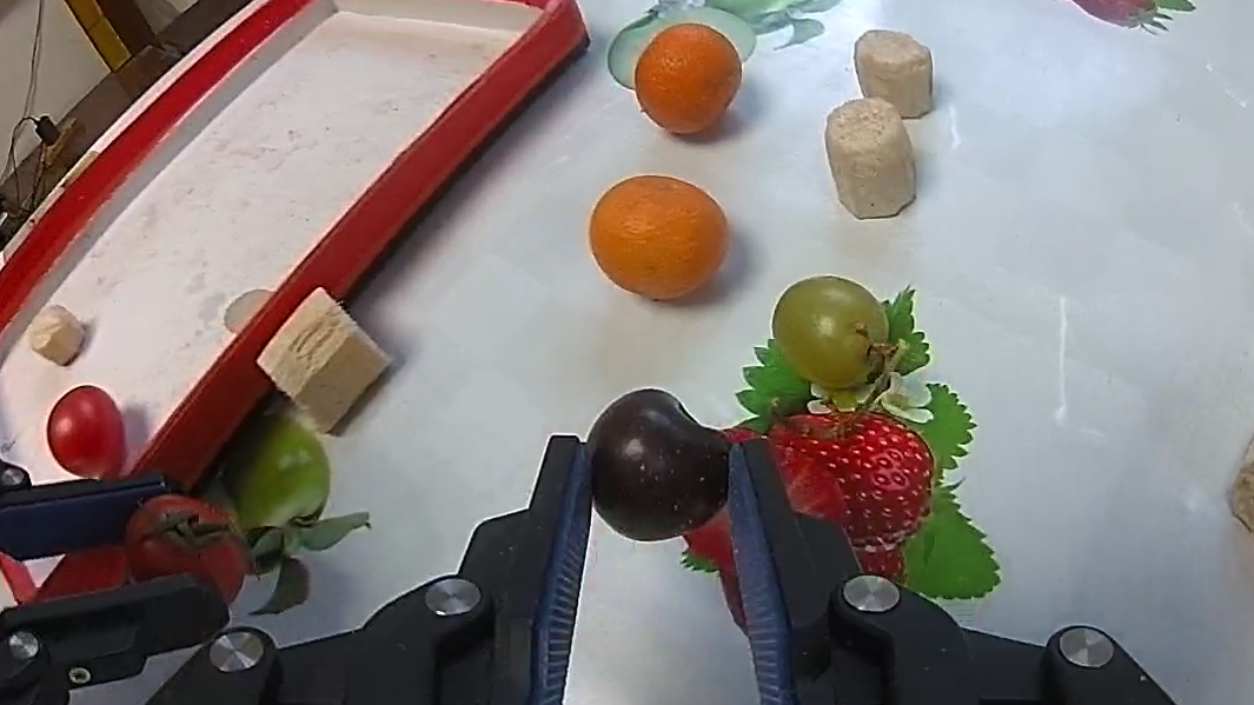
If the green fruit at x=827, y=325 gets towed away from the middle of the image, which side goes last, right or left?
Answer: left
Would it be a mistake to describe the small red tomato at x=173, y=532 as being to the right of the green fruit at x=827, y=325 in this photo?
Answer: yes
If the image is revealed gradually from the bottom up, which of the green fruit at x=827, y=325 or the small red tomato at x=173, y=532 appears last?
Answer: the green fruit
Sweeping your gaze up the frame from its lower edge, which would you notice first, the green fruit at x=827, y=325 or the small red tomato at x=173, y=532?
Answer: the small red tomato
